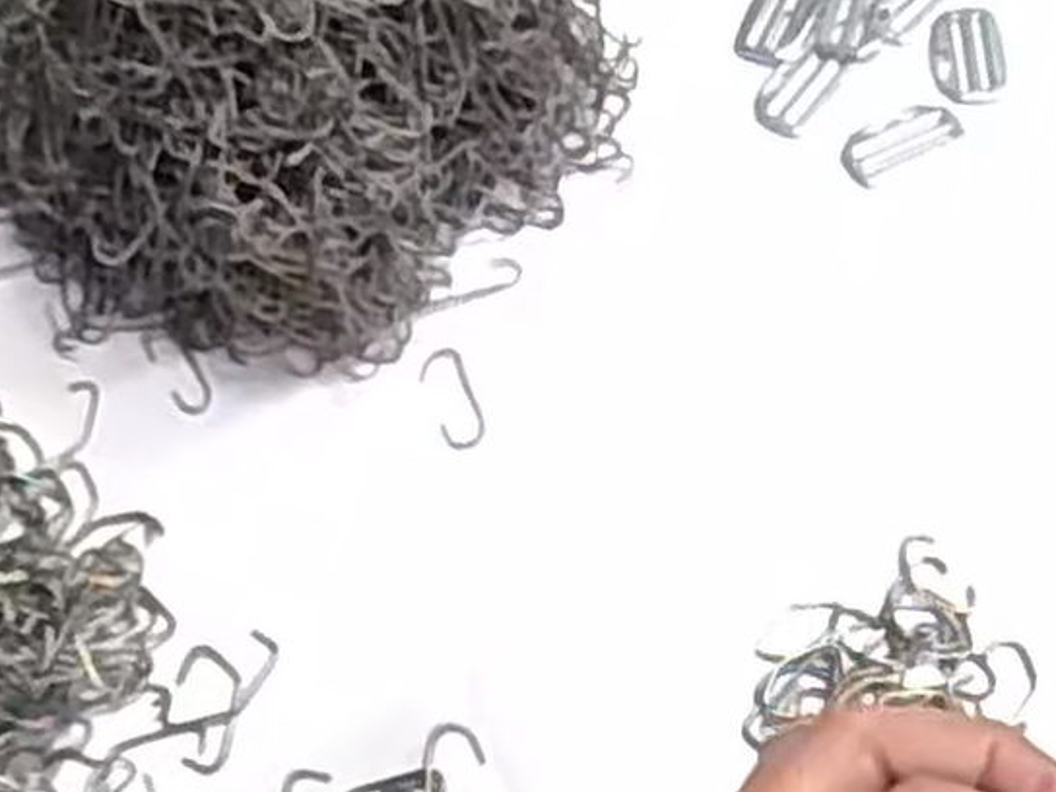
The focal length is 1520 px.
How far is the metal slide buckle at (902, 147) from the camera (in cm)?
57.4
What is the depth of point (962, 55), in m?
0.587
